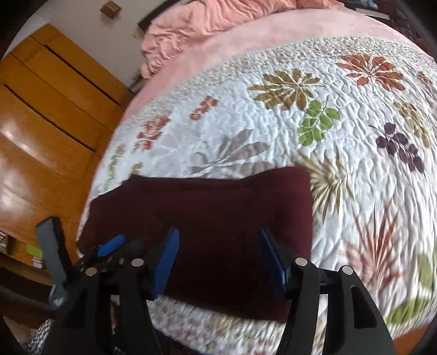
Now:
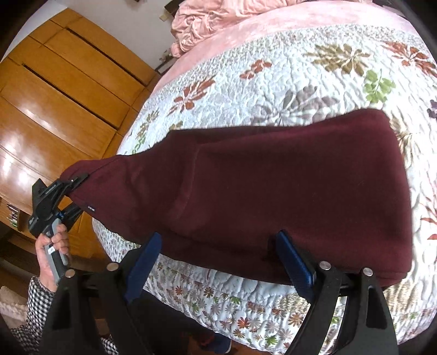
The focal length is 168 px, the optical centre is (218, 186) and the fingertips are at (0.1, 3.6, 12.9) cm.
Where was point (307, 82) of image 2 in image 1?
[244, 125]
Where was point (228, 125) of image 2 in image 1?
[173, 174]
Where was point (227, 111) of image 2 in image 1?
[175, 157]
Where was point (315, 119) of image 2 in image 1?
[243, 169]
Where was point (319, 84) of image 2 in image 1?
[254, 126]
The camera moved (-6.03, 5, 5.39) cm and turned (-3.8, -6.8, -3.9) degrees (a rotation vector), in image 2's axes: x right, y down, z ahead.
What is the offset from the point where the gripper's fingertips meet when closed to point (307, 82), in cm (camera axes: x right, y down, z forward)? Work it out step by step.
Same point in image 1: (244, 125)
Lens distortion: too large to triangulate
Estimated depth ~ 20.2 cm
Right of the camera ~ 14.3 cm
Down from the camera ~ -16.7 cm
Offset = (right, down, depth) - fingertips = (14.3, -16.7, 20.2) - (0.1, 3.6, 12.9) = (14.2, -20.3, 7.3) cm
Would closing now pinch that exact spot? no
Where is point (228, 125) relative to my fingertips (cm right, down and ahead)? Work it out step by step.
Same point in image 1: (173, 174)
Lens distortion: small
Corrected for the turn = (173, 174) rotated by (3.8, 6.8, 3.9) degrees = (195, 161)
Disparity in y = 161 - 125 = 36 px
Pixels from centre = 161 - 186 = -25 px
Depth = (focal length * move down - pixels from centre * move ahead) / disparity = (168 * 5 - (-25) * 5.39) / 36 = (840 - (-134.75)) / 36 = 974.75 / 36 = 27.1 cm
Right of the camera ~ 1.7 cm
Down from the camera ~ -10.4 cm
Offset = (right, down, depth) - fingertips = (1.7, -10.4, 27.1) - (0.1, 3.6, 12.9) = (1.6, -14.0, 14.2) cm
Would closing now pinch that exact spot? no
